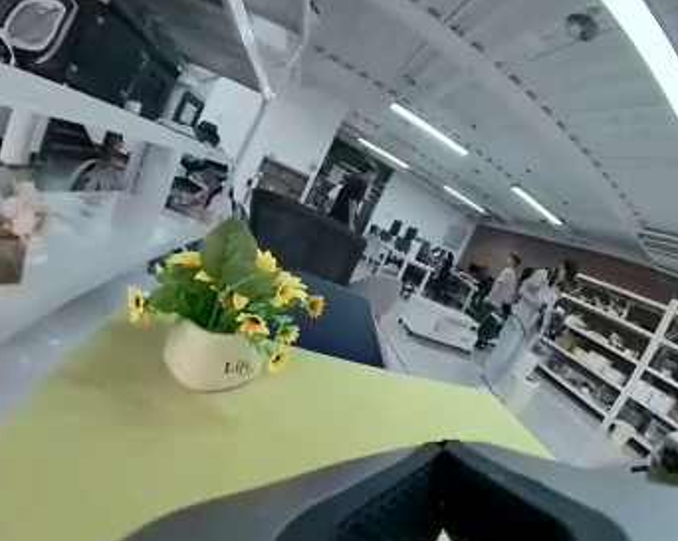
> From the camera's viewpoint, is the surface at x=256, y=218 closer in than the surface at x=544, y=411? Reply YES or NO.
YES.
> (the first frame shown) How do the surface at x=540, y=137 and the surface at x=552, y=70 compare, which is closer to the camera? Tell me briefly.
The surface at x=552, y=70 is closer.
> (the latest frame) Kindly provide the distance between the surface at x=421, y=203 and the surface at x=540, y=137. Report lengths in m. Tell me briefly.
Somewhere around 2.05 meters.
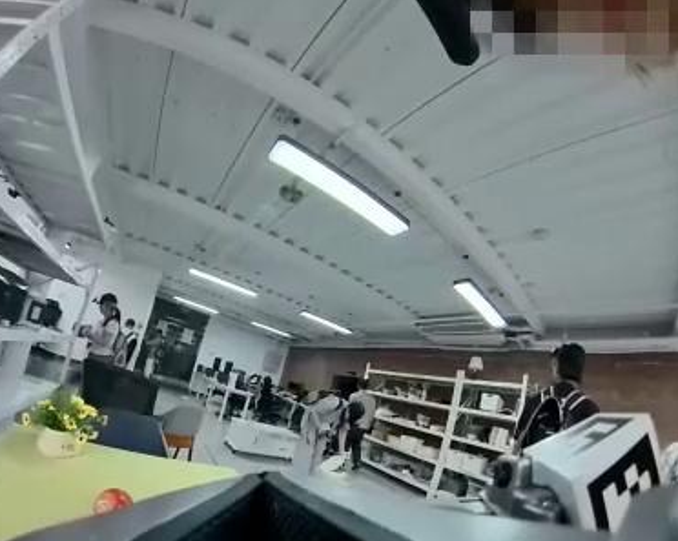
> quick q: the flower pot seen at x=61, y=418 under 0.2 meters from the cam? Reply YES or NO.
NO.
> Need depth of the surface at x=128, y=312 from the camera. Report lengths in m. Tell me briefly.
Roughly 4.17 meters from the viewpoint.
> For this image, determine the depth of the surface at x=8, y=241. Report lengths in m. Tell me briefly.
Roughly 0.77 meters.
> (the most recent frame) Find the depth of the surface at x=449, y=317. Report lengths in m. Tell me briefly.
I'd say 4.45 meters.
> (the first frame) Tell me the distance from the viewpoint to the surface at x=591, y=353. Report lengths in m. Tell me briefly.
Roughly 3.13 meters from the viewpoint.
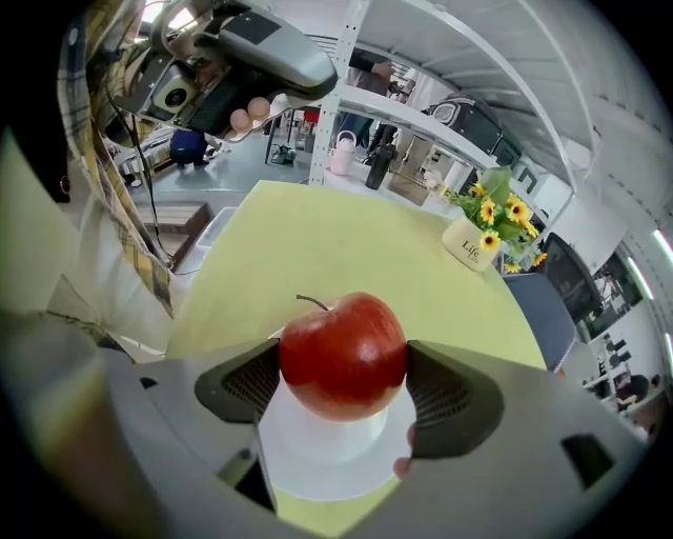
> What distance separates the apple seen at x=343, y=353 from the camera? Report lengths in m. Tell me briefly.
Close to 0.06 meters.
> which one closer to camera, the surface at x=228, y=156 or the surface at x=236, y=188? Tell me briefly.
Looks like the surface at x=236, y=188.
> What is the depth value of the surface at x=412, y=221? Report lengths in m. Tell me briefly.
0.35 meters from the camera.
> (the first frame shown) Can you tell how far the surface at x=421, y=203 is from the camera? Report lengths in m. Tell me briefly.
Its depth is about 4.51 meters.
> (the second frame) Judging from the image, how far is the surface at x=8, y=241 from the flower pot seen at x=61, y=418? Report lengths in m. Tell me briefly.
About 1.15 meters.
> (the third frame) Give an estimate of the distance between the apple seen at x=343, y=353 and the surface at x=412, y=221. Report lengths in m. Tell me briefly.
Roughly 0.36 meters in a straight line.
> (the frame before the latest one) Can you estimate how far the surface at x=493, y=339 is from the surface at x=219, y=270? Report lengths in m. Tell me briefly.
4.57 meters
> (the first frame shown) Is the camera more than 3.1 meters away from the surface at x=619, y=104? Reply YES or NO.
NO.
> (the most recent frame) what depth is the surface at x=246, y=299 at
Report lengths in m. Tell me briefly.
It's 0.15 meters away.
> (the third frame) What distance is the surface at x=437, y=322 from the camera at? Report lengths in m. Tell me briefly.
Roughly 0.19 meters.
